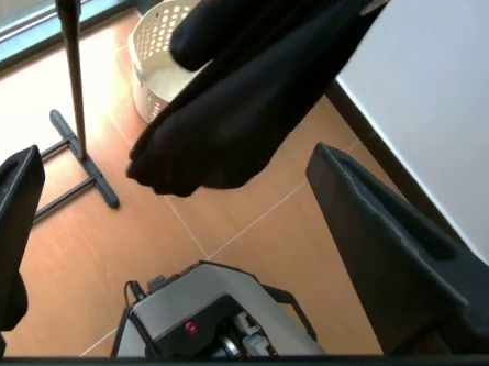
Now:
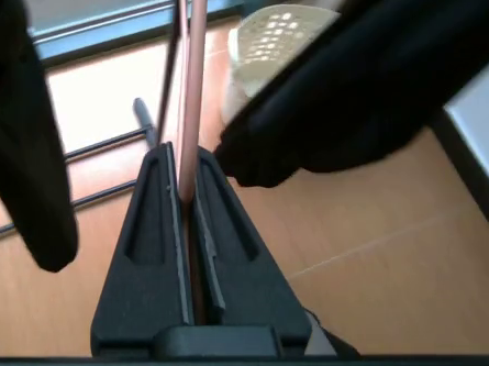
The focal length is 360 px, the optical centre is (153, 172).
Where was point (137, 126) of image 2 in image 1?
[61, 138]
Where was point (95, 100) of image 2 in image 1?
[10, 120]
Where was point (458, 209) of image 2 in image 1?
[350, 149]
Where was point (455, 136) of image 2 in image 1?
[337, 88]
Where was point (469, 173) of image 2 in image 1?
[353, 117]
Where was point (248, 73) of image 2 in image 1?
[154, 63]
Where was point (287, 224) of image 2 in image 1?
[216, 197]
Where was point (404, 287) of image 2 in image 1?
[321, 226]
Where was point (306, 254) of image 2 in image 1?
[237, 219]
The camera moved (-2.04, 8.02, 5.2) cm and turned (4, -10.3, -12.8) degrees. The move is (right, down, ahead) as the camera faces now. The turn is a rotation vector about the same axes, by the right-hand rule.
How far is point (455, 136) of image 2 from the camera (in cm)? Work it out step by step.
In image 1: (337, 88)
Lens distortion: small
With the camera's turn undone = (337, 88) rotated by (-4, 10.3, 12.8) degrees = (439, 160)
Shift in y = 160 - 136 = 24 px
Pixels from centre = 160 - 172 = -12 px
Depth = (focal length × move down - pixels from centre × move ahead) / shift = (360 × 8.02 - (-12) × 5.2) / 24 = (2887.2 - (-62.4)) / 24 = 2949.6 / 24 = 122.9 cm
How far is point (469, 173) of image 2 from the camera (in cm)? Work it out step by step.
In image 1: (353, 117)
Lens distortion: small
With the camera's turn undone = (353, 117) rotated by (-4, 10.3, 12.8) degrees = (452, 196)
Shift in y = 196 - 173 = 23 px
Pixels from centre = 196 - 172 = 24 px
Depth = (focal length × move down - pixels from centre × move ahead) / shift = (360 × 8.02 - 24 × 5.2) / 23 = (2887.2 - 124.8) / 23 = 2762.4 / 23 = 120.1 cm
